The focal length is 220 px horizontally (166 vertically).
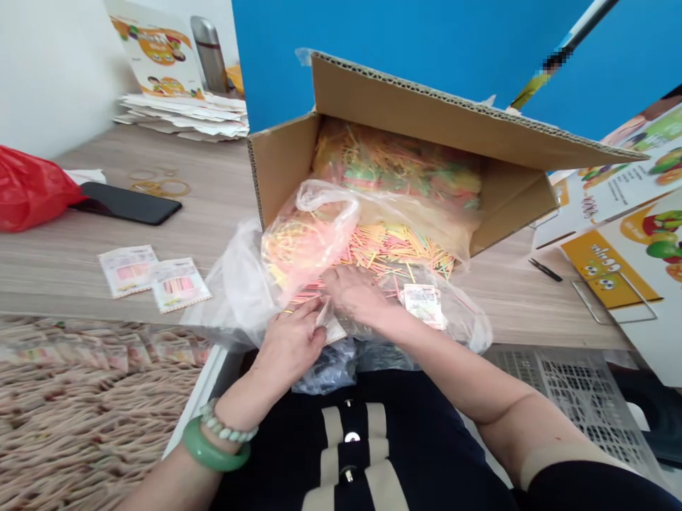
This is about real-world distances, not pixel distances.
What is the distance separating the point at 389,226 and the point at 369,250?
96mm

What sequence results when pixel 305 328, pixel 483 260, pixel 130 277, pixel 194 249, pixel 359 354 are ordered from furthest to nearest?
pixel 483 260
pixel 359 354
pixel 194 249
pixel 130 277
pixel 305 328

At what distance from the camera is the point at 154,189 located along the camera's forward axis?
474mm

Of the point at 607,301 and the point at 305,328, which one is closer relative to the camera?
the point at 305,328

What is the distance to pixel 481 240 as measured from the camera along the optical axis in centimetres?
42.3

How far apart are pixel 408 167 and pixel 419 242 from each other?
0.667ft

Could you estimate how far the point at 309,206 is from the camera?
324 millimetres

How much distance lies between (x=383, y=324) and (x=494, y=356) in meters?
1.072

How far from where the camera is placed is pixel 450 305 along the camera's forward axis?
1.391 ft

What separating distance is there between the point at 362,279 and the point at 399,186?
264 mm

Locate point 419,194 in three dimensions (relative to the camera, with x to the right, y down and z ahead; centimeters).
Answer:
(16.6, -17.0, 44.9)

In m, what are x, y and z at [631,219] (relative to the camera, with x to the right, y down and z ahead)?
(0.722, -0.120, 0.469)

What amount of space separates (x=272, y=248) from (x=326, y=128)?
0.302 meters

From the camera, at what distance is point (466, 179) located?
0.483 m

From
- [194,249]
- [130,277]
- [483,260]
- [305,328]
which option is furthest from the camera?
[483,260]

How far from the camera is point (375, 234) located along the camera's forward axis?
16.80 inches

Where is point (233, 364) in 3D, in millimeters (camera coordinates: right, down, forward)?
(-197, 269, 439)

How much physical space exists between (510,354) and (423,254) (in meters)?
0.914

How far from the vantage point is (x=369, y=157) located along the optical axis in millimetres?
413

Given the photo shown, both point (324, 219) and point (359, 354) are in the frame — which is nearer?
point (324, 219)

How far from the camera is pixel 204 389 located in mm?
399

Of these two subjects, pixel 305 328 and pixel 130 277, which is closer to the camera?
pixel 305 328

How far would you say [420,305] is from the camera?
1.333 feet
